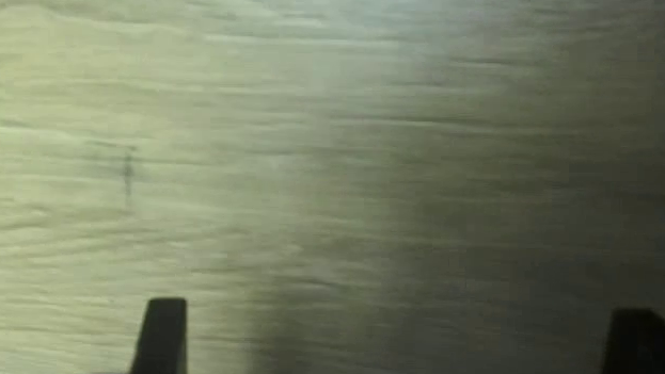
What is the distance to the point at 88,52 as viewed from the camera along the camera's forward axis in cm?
22.7

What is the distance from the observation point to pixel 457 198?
8.73 inches

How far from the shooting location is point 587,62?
20.9cm

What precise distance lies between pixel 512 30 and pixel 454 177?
0.132ft

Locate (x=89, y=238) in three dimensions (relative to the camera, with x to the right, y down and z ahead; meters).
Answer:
(-0.077, 0.016, 0.241)

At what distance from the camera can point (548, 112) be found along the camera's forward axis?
21.3 cm

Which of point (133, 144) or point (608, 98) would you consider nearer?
point (608, 98)

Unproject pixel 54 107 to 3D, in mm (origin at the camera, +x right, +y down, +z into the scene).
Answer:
(-84, -24, 232)

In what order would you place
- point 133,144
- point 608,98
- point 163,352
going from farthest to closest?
1. point 133,144
2. point 608,98
3. point 163,352

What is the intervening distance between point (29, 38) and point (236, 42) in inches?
2.50

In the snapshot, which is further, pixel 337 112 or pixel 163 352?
pixel 337 112

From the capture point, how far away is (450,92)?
0.706ft

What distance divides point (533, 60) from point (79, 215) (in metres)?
0.139

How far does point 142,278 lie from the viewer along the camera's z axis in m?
0.242

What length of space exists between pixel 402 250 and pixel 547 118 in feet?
0.169

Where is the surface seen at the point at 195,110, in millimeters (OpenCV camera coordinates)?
(-40, -22, 226)

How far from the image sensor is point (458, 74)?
0.214 meters

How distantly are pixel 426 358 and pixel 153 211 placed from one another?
0.093 m

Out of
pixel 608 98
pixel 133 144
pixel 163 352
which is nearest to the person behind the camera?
pixel 163 352

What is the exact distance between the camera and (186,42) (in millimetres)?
222

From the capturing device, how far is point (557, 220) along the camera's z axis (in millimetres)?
220

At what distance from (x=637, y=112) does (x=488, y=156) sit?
0.037 m

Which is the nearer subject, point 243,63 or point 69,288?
point 243,63
